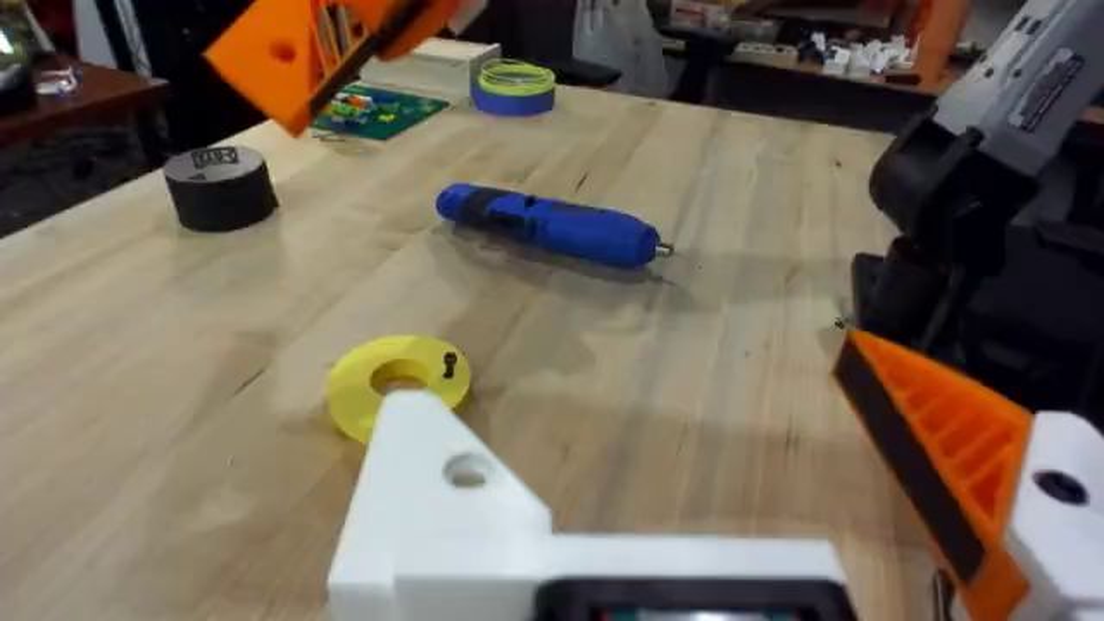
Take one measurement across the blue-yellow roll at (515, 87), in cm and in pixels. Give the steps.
Real size: about 12.0 cm
Edges: (470, 87), (556, 87)
Size in the image = 556 - 470 = 86 px
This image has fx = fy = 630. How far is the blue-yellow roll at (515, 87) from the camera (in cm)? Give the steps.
Distance = focal length * real size / size in the image = 630 * 12.0 / 86 = 87.9 cm
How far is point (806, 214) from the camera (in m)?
0.651
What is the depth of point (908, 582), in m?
0.313
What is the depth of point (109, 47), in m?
2.460
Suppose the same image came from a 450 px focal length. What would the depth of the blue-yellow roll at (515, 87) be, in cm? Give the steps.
Distance = focal length * real size / size in the image = 450 * 12.0 / 86 = 62.8 cm
